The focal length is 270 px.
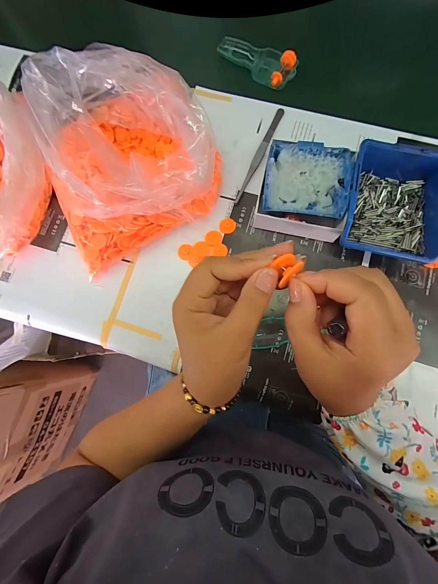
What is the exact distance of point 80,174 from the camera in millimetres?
329

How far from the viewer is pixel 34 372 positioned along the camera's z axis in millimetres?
688

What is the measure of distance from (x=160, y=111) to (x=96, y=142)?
0.326 feet

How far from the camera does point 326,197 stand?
34.3 cm

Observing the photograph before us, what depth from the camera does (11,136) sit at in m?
0.312

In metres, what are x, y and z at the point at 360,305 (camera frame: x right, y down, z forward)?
(0.081, 0.008, 0.154)

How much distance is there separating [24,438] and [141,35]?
143.0 centimetres

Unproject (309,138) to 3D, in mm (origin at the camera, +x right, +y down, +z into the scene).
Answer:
(128, -218, 379)

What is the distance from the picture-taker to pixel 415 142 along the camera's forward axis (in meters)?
0.370

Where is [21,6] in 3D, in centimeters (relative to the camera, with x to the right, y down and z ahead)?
(-58.4, -84.9, 78.4)

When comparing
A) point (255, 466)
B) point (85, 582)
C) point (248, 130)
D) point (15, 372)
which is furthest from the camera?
point (15, 372)

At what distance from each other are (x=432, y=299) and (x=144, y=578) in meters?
0.389

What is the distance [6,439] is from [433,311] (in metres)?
0.918

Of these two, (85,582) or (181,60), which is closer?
(85,582)

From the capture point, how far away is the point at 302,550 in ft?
0.556

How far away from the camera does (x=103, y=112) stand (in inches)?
14.62

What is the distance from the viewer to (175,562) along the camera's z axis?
15.2cm

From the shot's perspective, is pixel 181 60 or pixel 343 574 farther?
pixel 181 60

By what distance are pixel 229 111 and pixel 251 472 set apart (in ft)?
1.456

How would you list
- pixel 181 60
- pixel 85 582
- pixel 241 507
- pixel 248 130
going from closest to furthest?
pixel 85 582 → pixel 241 507 → pixel 248 130 → pixel 181 60

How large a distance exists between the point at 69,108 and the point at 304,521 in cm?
48.6

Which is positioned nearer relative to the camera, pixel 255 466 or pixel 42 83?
pixel 255 466

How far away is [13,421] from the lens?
0.659 metres
